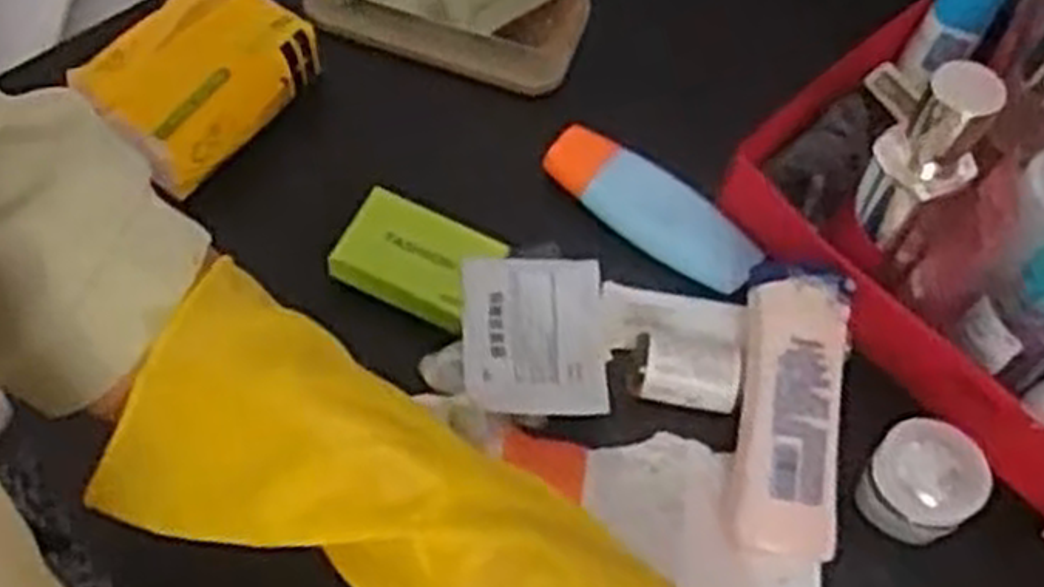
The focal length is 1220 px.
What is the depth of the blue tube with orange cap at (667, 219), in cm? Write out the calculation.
Opposite edges: (551, 143), (751, 276)
Real span ≈ 13.0 cm
Span in the image = √((751 - 551)² + (276 - 143)²) = 240 px
Depth = focal length × real span / span in the image = 1220 × 13.0 / 240 = 66.1 cm
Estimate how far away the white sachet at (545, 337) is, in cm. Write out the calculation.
Opposite edges: (535, 258), (535, 416)
Real span ≈ 8.0 cm
Span in the image = 416 - 258 = 158 px
Depth = focal length × real span / span in the image = 1220 × 8.0 / 158 = 61.8 cm
